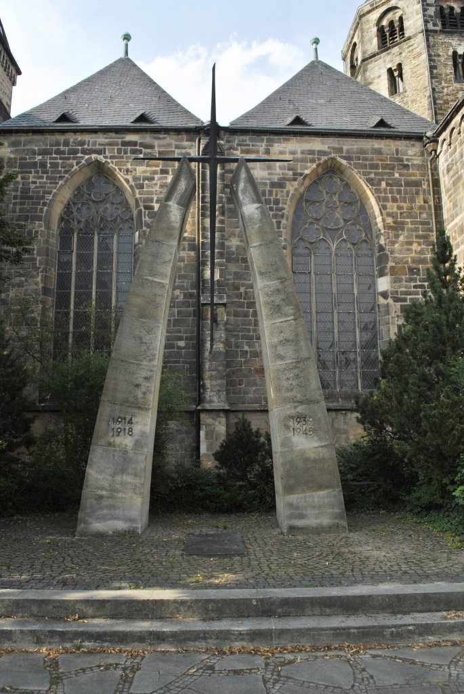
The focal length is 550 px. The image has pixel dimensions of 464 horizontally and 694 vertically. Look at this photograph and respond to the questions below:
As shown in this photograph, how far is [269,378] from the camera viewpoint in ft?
24.6

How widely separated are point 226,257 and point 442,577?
10416 mm

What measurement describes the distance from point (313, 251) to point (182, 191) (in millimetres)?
7592

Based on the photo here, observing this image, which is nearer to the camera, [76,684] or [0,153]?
[76,684]

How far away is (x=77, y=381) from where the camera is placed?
943 centimetres

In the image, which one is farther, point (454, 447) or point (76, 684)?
point (454, 447)

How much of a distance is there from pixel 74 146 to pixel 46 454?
9.20 meters

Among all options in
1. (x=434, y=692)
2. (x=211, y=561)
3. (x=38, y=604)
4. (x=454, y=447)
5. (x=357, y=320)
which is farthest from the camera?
(x=357, y=320)

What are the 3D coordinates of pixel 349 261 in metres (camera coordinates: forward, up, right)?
(15.05, 2.34, 3.25)

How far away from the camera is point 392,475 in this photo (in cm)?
888

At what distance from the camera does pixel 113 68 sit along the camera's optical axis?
19.0m

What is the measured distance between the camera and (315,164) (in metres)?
15.0

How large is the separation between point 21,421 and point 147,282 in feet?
11.4

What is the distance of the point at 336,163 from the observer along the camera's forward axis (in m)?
15.2

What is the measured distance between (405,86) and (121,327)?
65.0 feet

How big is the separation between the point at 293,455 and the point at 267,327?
179cm

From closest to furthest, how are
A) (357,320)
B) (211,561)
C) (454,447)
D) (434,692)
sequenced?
(434,692) → (211,561) → (454,447) → (357,320)

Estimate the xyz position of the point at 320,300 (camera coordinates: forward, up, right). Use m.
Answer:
(14.77, 1.25, 2.38)

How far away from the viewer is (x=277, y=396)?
7.36m

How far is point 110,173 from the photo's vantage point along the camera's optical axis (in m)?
15.0

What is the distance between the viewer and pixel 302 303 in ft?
48.0

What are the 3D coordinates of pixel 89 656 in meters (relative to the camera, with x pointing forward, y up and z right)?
(3.72, -2.10, -0.97)

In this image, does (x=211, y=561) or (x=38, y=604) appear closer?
(x=38, y=604)
